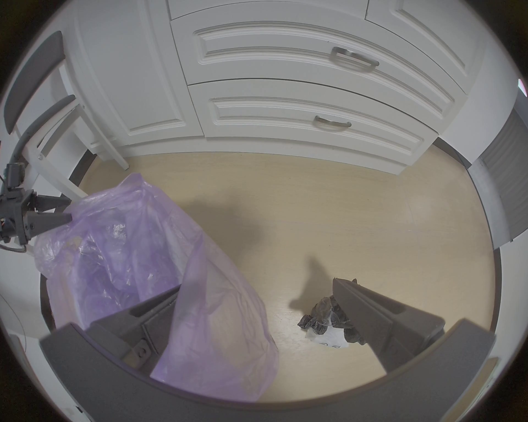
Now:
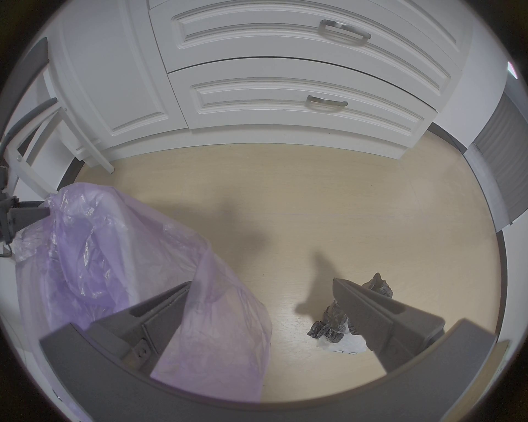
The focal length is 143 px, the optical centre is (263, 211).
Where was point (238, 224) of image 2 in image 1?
[245, 228]
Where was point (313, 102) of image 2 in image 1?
[320, 122]
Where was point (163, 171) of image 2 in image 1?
[177, 173]
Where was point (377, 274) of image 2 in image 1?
[355, 279]
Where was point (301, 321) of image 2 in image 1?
[294, 315]
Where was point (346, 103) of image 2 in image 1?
[349, 124]
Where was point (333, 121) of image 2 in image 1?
[336, 139]
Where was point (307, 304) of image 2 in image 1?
[299, 301]
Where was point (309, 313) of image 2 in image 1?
[301, 309]
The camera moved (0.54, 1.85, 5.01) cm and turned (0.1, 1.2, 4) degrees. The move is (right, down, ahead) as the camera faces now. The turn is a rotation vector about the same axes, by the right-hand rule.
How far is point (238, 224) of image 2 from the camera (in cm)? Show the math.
Match in image 1: (245, 228)
Lens distortion: small
Corrected for the turn = (245, 228) rotated by (-0.1, -1.2, -4) degrees = (243, 230)
Parallax in y = 230 - 224 = 6 px, too small to triangulate
Depth by eye: about 33.3 cm
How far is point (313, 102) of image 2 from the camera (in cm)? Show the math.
Match in image 1: (320, 122)
Lens distortion: too large to triangulate
Depth by eye: about 30.5 cm
